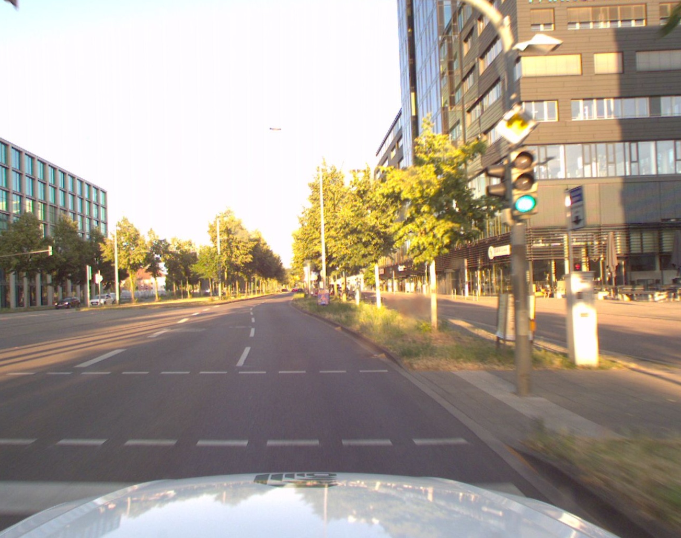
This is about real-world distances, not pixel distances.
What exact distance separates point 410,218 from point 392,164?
1.50 metres

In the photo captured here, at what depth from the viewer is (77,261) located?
211 feet

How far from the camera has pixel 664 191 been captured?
38646mm

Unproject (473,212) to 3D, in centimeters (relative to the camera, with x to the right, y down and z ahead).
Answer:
(310, -133, 1261)

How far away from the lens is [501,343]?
12647mm

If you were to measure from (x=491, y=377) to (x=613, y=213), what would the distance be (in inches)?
1375

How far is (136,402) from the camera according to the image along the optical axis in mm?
6410

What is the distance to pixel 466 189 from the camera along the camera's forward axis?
1202 cm

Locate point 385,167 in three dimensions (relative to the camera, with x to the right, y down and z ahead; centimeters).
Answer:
(108, -259, 1341)

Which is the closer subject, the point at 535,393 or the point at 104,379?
the point at 535,393

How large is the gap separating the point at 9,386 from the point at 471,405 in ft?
23.0

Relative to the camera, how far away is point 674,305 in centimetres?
2374

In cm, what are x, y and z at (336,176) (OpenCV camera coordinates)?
(-49, -686, 3883)

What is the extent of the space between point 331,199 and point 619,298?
19.2 m

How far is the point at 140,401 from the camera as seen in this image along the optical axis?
21.2 feet

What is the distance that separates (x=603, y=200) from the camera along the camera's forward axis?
3827 cm

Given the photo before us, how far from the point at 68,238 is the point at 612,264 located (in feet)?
205

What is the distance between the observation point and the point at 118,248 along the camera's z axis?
182 feet

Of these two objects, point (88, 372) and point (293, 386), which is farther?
point (88, 372)

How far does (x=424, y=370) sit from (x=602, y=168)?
3699 cm

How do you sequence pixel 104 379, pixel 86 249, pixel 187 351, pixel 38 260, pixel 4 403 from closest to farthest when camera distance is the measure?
pixel 4 403, pixel 104 379, pixel 187 351, pixel 38 260, pixel 86 249

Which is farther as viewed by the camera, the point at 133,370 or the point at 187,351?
the point at 187,351

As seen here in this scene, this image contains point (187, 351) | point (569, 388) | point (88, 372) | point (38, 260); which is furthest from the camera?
point (38, 260)
